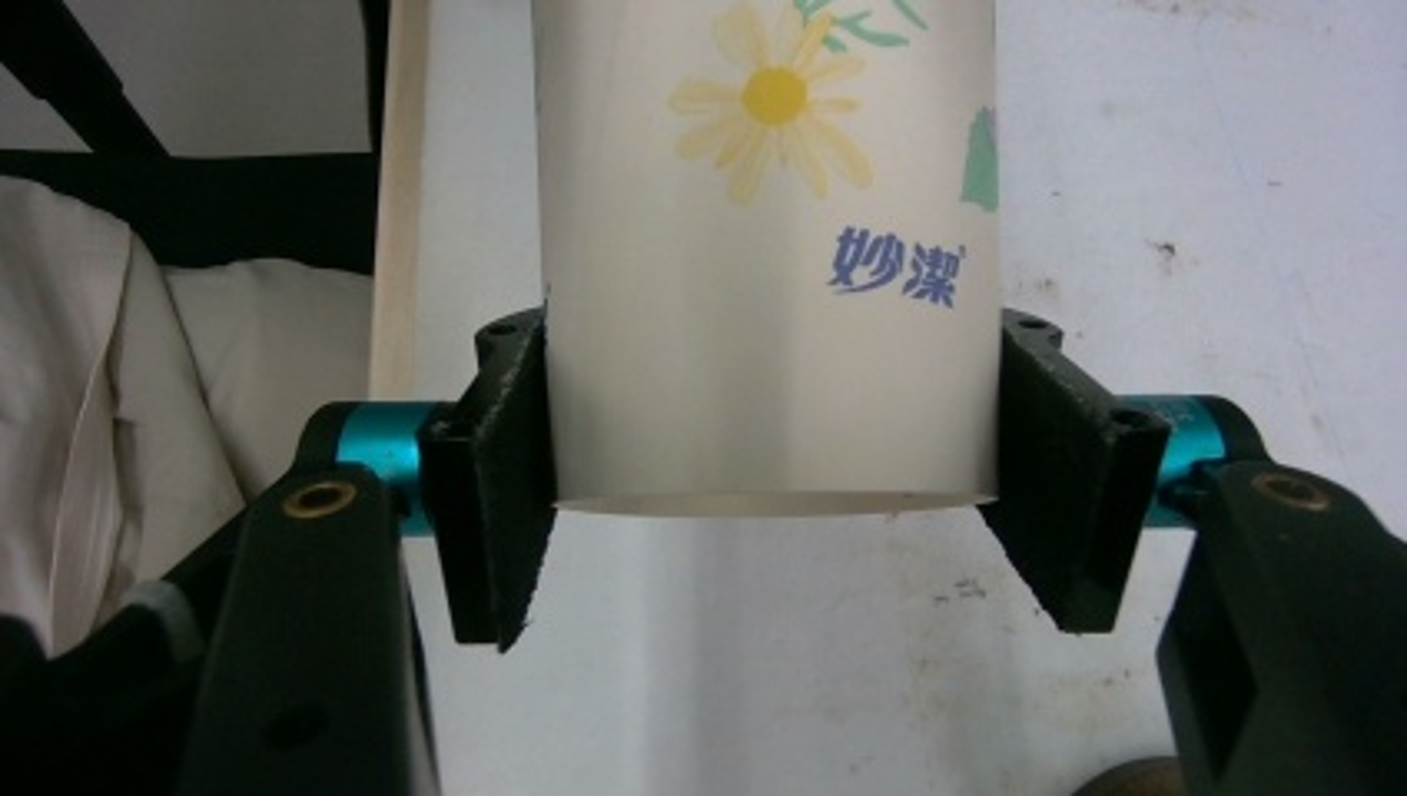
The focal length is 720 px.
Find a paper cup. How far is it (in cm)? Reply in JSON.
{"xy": [768, 150], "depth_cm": 6.3}
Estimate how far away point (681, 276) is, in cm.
6.4
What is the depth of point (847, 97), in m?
0.06
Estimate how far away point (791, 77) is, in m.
0.06
